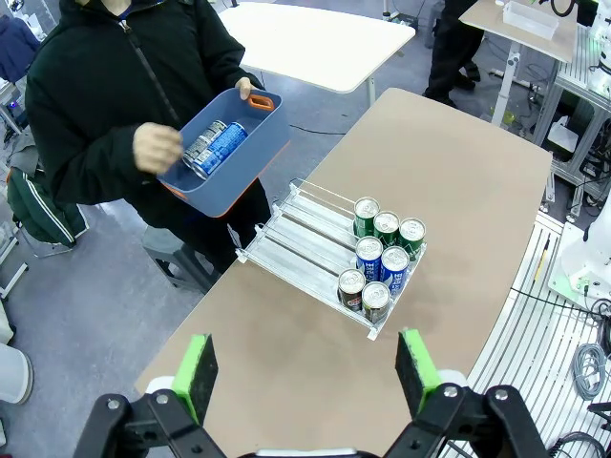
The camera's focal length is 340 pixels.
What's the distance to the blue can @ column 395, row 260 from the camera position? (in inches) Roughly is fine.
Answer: Around 24in.
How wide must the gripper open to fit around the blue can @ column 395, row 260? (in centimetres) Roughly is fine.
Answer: Around 5cm.
